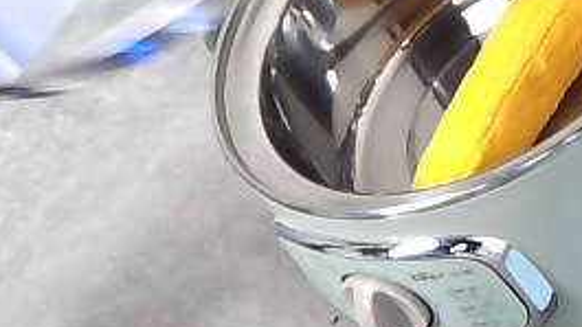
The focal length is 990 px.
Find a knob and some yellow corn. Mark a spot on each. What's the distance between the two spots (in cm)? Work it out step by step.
Knob: pixel (385, 308), depth: about 39.6 cm
Yellow corn: pixel (532, 55), depth: about 42.7 cm
Gap in the image plane: about 12.6 cm
Depth gap = 42.7 - 39.6 = 3.1 cm
Distance = sqrt(gap in the image plane^2 + depth gap^2) = sqrt(12.6^2 + 3.1^2) = 13.0 cm
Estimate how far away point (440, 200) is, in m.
0.351
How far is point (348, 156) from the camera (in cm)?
48.0
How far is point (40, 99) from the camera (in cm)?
80.6
